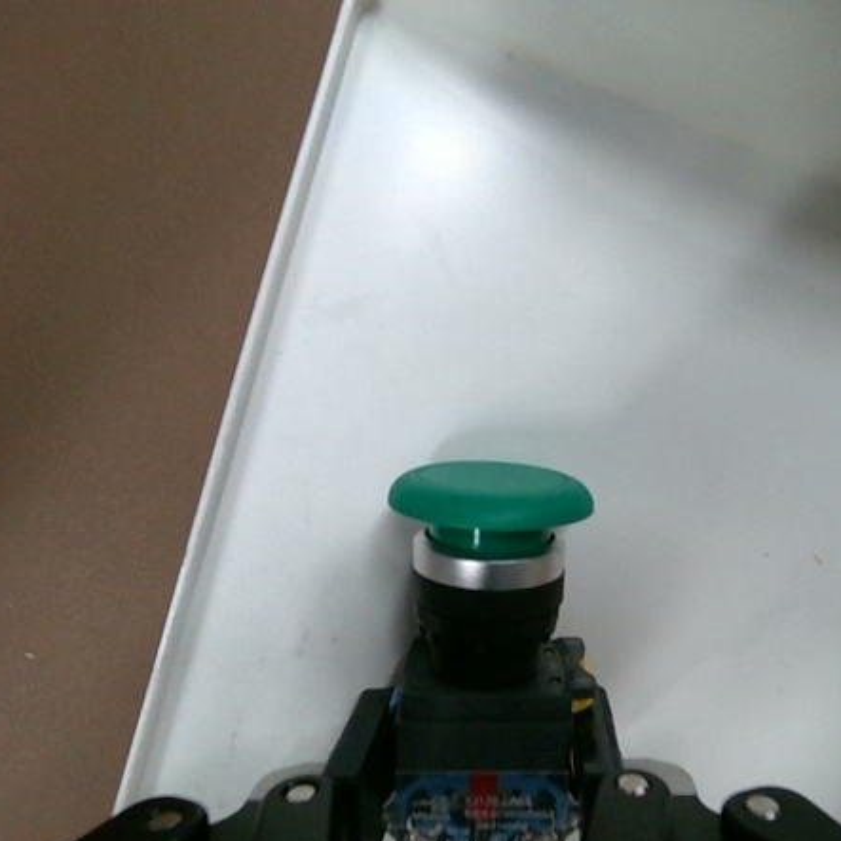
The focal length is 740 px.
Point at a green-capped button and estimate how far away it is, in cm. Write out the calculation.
Pixel: (490, 511)
Edge pixels: (395, 510), (591, 510)
Span in pixels = 591 - 395 = 196 px
True span ≈ 3.5 cm
Distance = focal length · true span / span in pixels = 740 · 3.5 / 196 = 13.2 cm
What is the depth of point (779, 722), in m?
0.19
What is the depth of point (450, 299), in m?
0.17
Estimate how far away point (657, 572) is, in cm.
18.6
